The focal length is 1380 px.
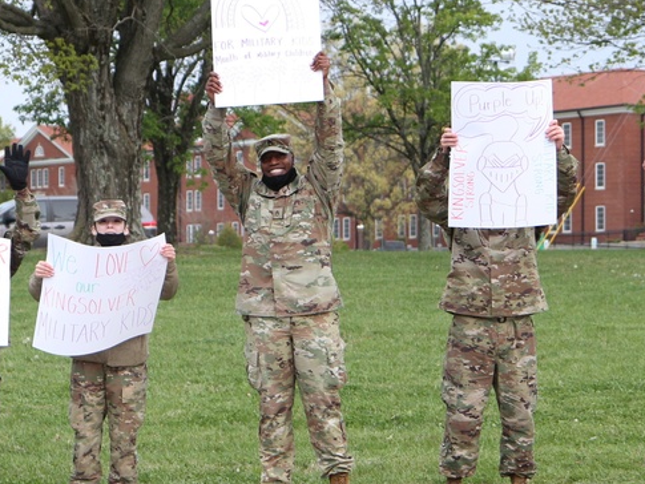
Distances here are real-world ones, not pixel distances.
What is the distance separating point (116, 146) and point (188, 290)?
16.8ft

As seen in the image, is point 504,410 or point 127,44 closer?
point 504,410

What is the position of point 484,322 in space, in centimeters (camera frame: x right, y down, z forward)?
(96, 48, 827)

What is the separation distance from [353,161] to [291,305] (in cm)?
6838

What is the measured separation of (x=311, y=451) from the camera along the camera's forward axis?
9.95 m

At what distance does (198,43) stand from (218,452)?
17.6 meters

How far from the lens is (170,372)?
42.6 ft

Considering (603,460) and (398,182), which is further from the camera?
(398,182)

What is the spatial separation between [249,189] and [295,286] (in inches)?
28.8

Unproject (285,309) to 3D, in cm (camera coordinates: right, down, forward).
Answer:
(-21, 38, 772)

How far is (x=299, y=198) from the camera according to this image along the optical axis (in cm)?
787

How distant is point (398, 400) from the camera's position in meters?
11.7

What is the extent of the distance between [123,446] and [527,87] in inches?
128

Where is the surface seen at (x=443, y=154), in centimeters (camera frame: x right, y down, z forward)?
(74, -53, 855)

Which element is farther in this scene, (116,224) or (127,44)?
(127,44)

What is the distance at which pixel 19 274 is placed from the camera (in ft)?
73.1

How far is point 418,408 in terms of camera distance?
37.3ft

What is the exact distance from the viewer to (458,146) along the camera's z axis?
27.7ft

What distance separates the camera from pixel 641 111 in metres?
37.2

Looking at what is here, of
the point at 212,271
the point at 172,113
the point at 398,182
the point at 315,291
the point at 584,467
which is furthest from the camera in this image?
the point at 398,182

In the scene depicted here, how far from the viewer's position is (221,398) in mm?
11874

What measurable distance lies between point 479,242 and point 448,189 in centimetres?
37

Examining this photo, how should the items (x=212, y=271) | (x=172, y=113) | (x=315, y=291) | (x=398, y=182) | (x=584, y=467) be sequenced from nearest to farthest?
(x=315, y=291)
(x=584, y=467)
(x=212, y=271)
(x=172, y=113)
(x=398, y=182)
